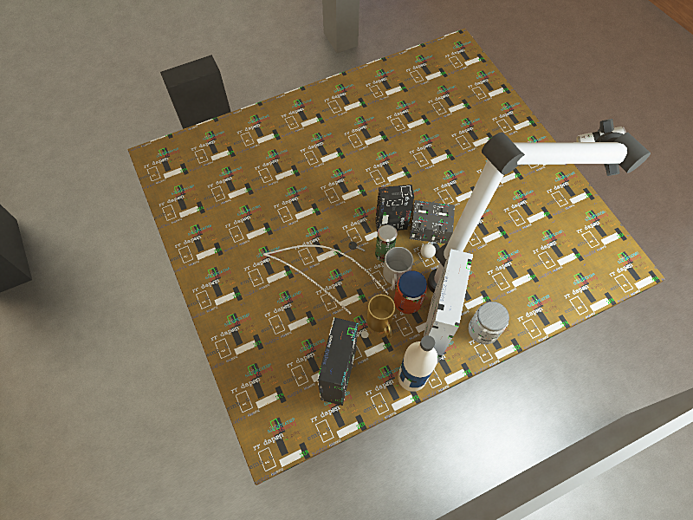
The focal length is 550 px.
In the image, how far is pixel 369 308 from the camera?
142.8 centimetres

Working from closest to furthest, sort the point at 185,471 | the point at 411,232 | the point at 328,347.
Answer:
the point at 328,347 < the point at 411,232 < the point at 185,471

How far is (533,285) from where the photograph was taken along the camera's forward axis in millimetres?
1568

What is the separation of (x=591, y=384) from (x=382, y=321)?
1.14 m

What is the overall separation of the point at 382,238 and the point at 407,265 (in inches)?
5.80

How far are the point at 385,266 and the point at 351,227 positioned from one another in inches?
7.62

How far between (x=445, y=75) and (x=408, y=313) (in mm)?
892

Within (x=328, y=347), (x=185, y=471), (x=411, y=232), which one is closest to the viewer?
(x=328, y=347)

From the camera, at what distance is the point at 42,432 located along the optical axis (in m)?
2.03

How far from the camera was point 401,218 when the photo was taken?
5.191ft

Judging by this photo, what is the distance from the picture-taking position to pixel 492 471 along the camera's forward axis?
198.0cm

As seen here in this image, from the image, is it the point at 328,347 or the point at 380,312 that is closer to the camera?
the point at 328,347

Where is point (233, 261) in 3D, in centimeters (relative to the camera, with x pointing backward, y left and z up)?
(-159.7, 32.6, -0.4)

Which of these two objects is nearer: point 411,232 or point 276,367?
point 276,367

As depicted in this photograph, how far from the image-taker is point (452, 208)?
159.3 centimetres

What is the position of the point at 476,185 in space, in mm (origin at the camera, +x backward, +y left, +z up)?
(-1146, -270, 153)

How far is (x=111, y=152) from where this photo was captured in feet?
8.47

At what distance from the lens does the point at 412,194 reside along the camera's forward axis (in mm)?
1484

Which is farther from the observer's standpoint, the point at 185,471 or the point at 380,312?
the point at 185,471

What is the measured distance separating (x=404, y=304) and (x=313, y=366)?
0.29 m

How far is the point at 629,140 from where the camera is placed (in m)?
1.08

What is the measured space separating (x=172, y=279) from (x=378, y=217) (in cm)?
111.8

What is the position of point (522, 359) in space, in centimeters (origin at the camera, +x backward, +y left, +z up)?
(-215.9, -68.8, -38.7)
